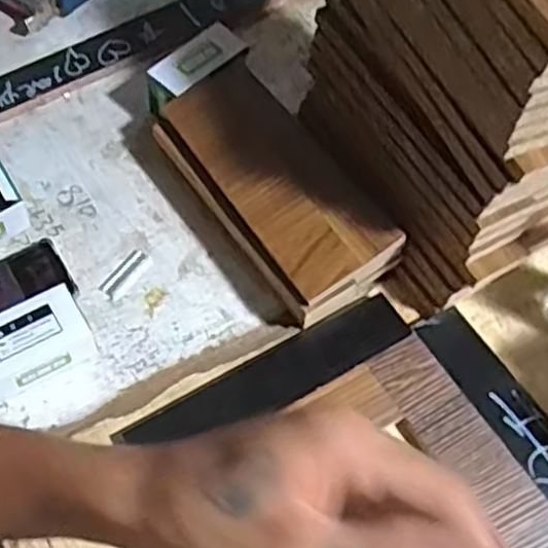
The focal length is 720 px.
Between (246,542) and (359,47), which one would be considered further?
(359,47)

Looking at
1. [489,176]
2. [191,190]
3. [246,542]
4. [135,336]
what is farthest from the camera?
[191,190]

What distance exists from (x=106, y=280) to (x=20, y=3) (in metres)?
0.41

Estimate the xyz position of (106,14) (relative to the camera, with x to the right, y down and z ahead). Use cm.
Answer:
(-22.2, -33.7, 94.9)

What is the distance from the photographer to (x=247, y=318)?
2.391ft

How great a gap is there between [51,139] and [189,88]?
0.17m

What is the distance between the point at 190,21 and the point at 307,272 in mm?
408

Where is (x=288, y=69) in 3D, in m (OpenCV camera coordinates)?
(0.012, -0.247, 0.915)

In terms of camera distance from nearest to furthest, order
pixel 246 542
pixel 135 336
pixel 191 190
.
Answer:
pixel 246 542
pixel 135 336
pixel 191 190

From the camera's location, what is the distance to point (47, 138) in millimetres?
820

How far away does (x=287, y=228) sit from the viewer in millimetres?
707

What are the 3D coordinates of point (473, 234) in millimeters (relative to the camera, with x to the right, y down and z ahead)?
(170, -32, 673)

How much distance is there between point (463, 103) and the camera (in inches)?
25.10

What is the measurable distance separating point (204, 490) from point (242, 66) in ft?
2.17

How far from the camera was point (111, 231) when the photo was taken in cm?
76.7

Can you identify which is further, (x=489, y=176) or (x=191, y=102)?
(x=191, y=102)

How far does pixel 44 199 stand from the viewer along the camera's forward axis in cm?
77.2

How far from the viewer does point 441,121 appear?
2.231ft

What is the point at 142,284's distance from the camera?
0.74 meters

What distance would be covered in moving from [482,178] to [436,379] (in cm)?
19.2

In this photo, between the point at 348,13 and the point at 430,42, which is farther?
the point at 348,13

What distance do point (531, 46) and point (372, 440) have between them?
38.7cm

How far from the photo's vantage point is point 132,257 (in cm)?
75.4
